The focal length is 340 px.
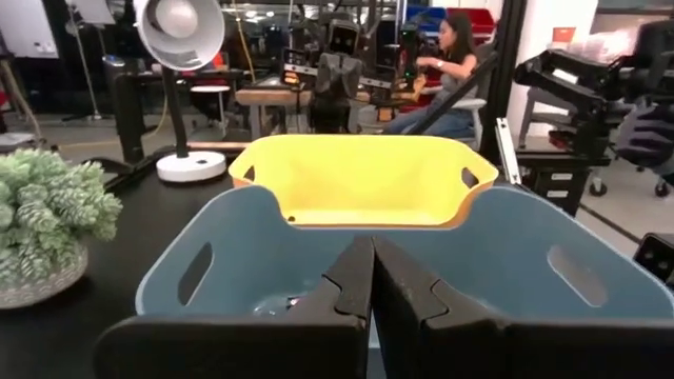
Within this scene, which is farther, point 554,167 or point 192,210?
point 554,167

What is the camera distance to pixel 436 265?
30.3 centimetres

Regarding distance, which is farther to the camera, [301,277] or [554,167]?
[554,167]

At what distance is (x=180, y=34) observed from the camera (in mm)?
601

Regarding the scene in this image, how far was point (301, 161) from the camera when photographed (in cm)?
49.4

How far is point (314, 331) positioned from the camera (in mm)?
35

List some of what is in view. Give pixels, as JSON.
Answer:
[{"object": "person", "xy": [453, 47]}, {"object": "workbench", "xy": [276, 97]}]

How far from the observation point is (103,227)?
37.5cm

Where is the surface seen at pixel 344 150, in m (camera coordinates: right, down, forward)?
(0.007, -0.063, 0.498)

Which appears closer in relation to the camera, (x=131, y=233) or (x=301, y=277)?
(x=301, y=277)

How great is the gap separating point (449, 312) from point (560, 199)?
0.915m

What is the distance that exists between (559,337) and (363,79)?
59.1cm

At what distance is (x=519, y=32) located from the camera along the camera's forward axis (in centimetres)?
65.9

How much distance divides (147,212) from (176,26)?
0.324m

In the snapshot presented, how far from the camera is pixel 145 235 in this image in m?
0.485

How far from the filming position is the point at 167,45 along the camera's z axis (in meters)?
0.608

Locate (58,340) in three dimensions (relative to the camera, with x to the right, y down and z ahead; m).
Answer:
(-0.257, 0.134, 0.308)

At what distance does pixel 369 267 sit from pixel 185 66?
0.660 meters
